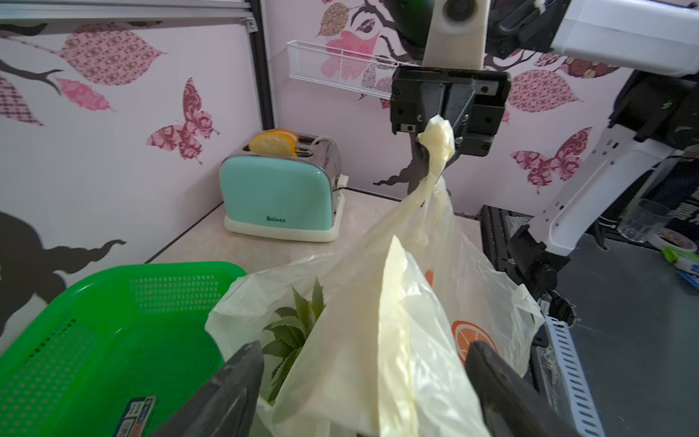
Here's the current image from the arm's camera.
The camera's distance to the surface at (346, 208) is greater than its distance to the surface at (115, 135) by 254 mm.
The camera's distance to the teal toaster at (279, 192) is greater than its distance to the surface at (77, 394) by 182 mm.
The camera's distance to the surface at (320, 96) is greater than its distance to the surface at (319, 154) by 202 mm.
The distance from the teal toaster at (279, 192) to the surface at (532, 137) is 644 mm.
The distance from the camera to the surface at (221, 418) is 70 mm.
